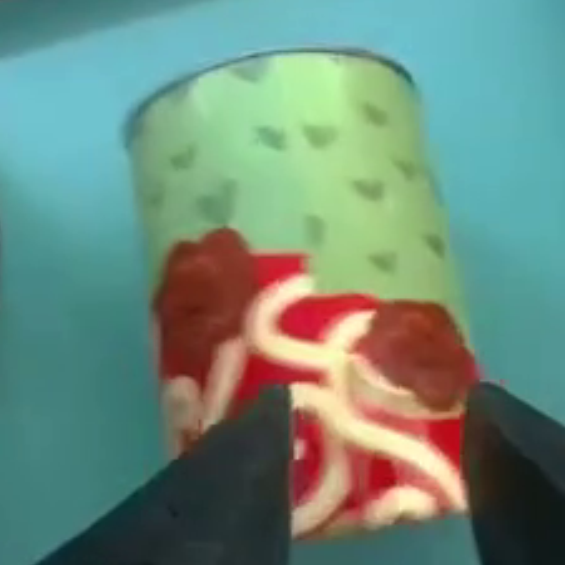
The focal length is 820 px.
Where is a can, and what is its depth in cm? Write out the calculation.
Location: (290, 202)
Edge pixels: (267, 52), (342, 531)
Apparent size = sqrt((342 - 267)**2 + (531 - 52)**2) = 485 px
Actual size ~ 7.7 cm
Depth = focal length * actual size / apparent size = 820 * 7.7 / 485 = 13.0 cm
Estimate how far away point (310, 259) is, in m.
0.125
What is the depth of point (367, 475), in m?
0.115
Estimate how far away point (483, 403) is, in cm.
9.9
